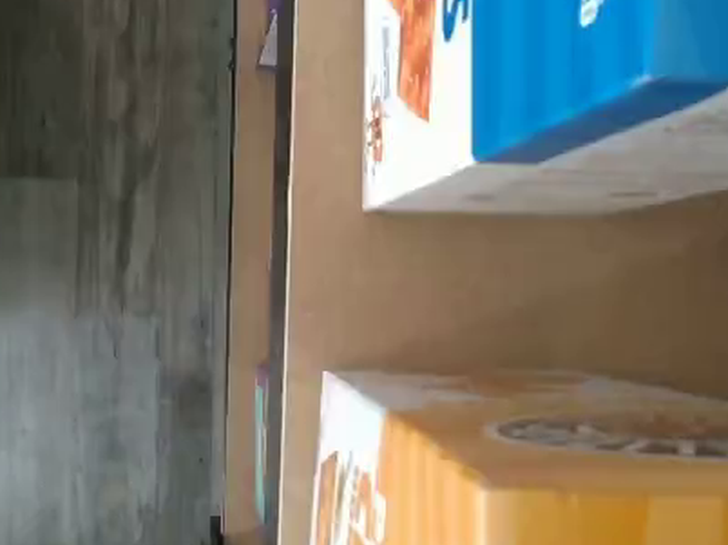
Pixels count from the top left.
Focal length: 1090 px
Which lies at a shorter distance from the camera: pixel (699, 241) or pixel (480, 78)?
pixel (480, 78)
